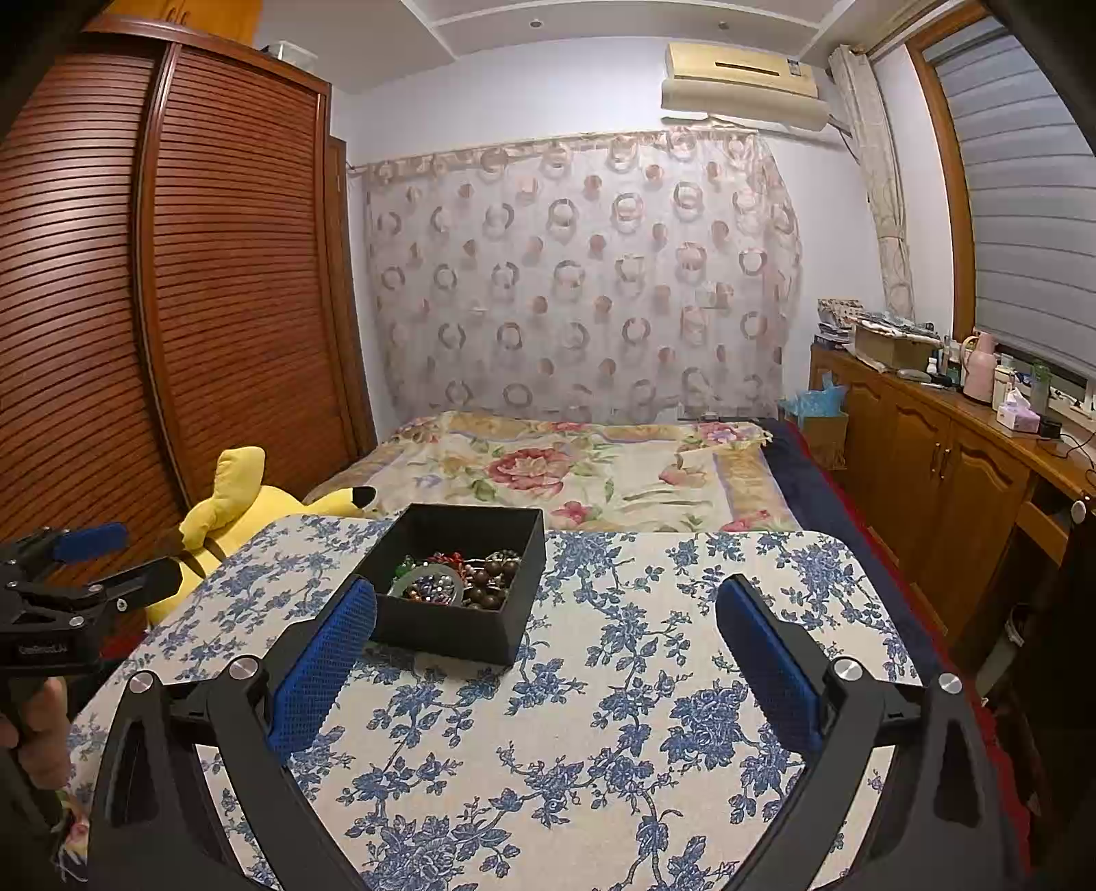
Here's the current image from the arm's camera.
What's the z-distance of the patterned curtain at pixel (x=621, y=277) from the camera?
about 192.9 centimeters

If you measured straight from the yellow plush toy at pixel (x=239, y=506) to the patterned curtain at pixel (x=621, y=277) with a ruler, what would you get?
about 189.1 centimeters

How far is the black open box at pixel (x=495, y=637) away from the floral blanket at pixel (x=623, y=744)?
about 10.8 centimeters

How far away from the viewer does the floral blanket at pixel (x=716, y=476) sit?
about 109.8 centimeters

